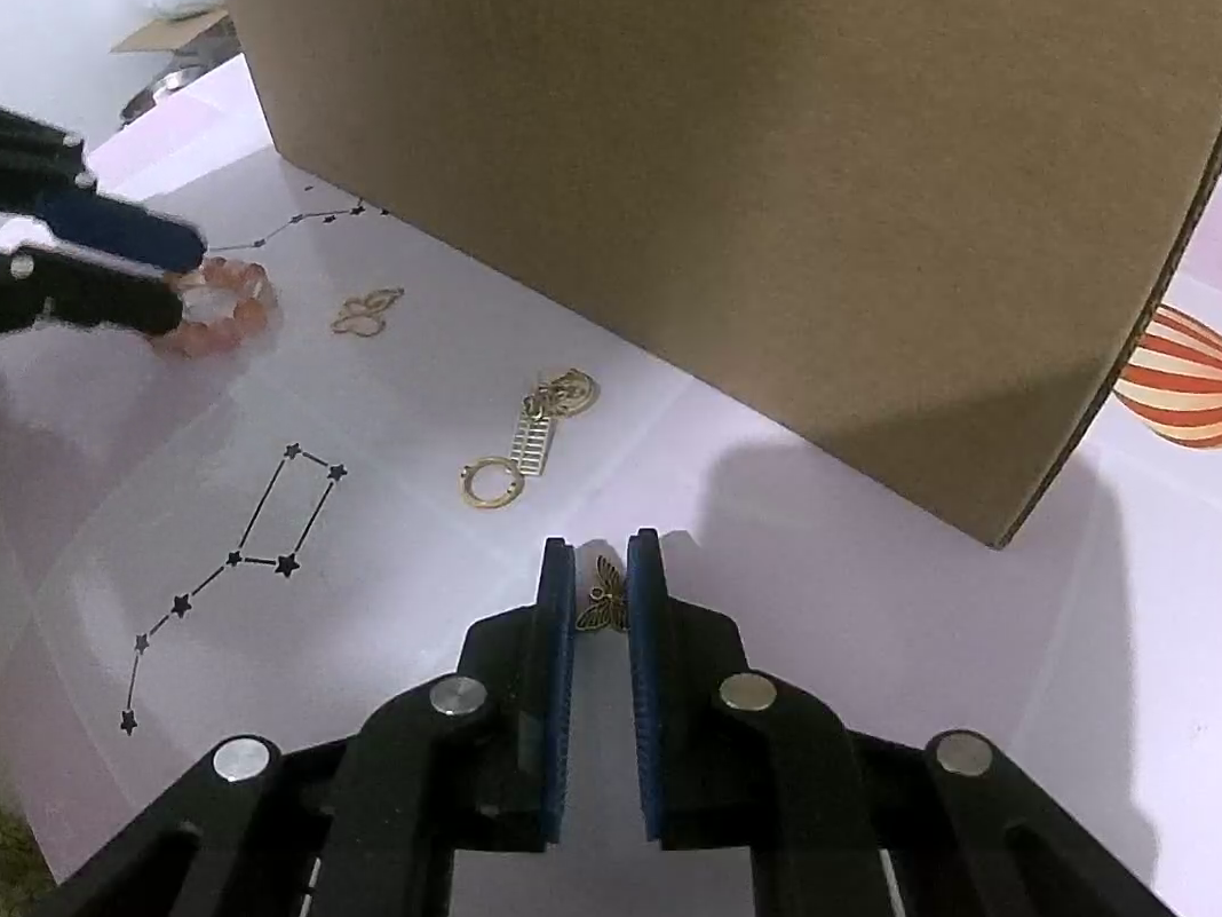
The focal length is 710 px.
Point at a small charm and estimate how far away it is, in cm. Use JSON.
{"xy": [605, 611], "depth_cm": 12.7}
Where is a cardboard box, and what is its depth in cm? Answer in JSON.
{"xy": [873, 136], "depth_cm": 9.1}
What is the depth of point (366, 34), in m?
0.162
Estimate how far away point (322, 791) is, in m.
0.069
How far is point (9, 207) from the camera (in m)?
0.162
